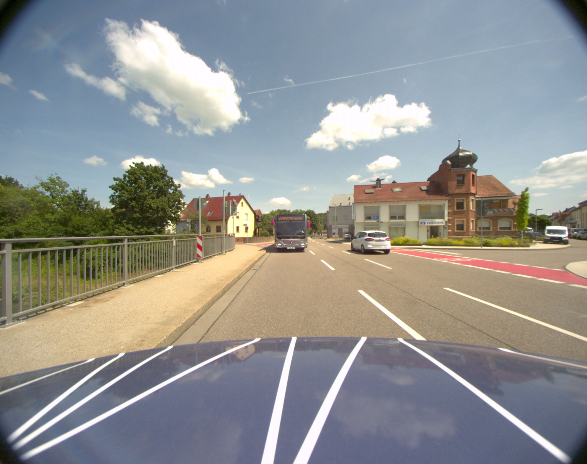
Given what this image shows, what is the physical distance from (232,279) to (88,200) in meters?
41.8

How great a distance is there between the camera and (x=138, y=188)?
2491 centimetres

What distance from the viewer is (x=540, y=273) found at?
736 cm

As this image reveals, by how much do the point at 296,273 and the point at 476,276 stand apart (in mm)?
6335

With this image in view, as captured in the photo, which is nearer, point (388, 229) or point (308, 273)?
point (308, 273)

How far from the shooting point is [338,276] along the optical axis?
25.0 feet

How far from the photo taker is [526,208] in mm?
23567

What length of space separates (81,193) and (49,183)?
3589 mm

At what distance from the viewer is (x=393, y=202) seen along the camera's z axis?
97.3 feet

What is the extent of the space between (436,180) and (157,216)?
4066 centimetres

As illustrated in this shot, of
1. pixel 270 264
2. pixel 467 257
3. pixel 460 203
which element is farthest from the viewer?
pixel 460 203

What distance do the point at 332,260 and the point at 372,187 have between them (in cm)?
2622

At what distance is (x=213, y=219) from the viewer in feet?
123

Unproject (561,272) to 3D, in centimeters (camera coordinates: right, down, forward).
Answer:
(980, 140, 758)

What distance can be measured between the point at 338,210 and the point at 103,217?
153ft

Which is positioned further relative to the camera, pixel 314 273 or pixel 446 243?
pixel 446 243

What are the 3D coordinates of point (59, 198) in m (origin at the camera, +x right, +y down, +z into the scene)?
(-36.87, -5.57, 32.29)

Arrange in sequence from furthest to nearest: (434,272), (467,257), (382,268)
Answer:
(467,257)
(382,268)
(434,272)

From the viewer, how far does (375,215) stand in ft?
99.8

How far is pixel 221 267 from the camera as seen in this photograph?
9105mm

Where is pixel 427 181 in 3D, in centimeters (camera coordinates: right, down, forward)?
(2087, -832, 3238)

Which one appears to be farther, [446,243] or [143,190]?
[143,190]

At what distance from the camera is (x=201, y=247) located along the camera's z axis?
30.8 ft
